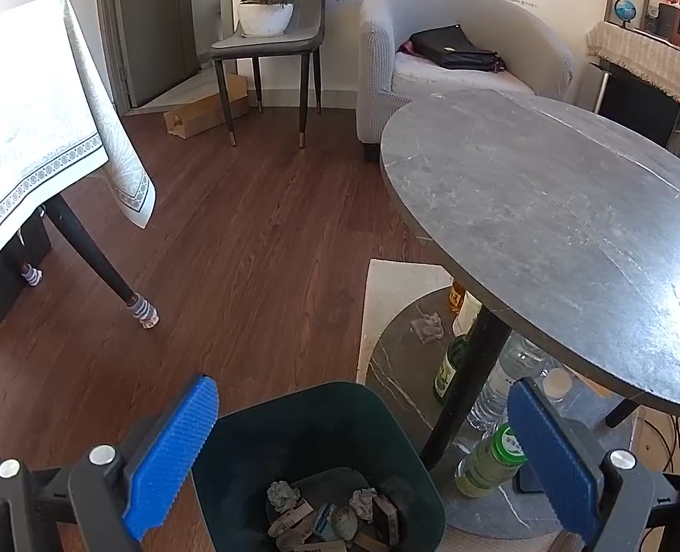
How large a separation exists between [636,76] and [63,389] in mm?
2252

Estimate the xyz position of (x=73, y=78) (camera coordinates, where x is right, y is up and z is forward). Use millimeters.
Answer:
(-385, 280, 378)

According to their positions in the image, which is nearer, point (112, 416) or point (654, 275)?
point (654, 275)

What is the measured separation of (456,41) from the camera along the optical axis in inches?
47.53

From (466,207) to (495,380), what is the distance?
0.971 ft

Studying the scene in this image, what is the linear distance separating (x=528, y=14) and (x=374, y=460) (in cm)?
153.4

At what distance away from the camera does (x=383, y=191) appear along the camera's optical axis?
1194 millimetres

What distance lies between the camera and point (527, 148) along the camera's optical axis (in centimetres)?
30.8

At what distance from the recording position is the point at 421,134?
316 millimetres

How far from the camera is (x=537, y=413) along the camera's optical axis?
0.087 meters

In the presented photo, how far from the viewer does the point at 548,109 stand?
16.14 inches

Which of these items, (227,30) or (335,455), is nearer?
(335,455)

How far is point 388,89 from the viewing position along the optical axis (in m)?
1.058

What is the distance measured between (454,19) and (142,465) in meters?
1.702

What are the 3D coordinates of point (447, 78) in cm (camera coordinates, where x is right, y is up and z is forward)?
(33.0, 61.9, 102.0)

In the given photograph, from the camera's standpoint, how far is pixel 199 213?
1.122m

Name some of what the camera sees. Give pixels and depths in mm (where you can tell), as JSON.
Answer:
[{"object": "green cap", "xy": [509, 445]}, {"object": "dark wood floor", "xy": [254, 248], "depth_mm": 997}, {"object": "dark green trash bin", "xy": [241, 455], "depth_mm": 435}]

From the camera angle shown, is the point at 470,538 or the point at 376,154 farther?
the point at 376,154
